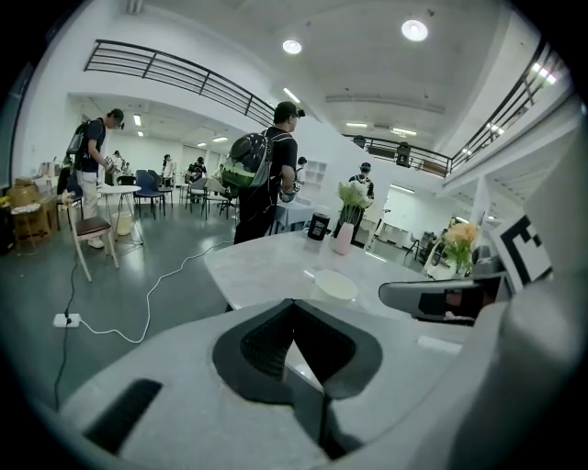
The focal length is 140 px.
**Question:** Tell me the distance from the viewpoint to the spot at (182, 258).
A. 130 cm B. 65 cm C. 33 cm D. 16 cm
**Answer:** A

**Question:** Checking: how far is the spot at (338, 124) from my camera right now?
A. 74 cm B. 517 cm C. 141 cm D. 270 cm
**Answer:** B

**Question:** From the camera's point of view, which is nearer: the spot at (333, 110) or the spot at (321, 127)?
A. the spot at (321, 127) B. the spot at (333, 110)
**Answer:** A

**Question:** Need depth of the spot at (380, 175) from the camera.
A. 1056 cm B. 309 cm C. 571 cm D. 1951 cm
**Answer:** B

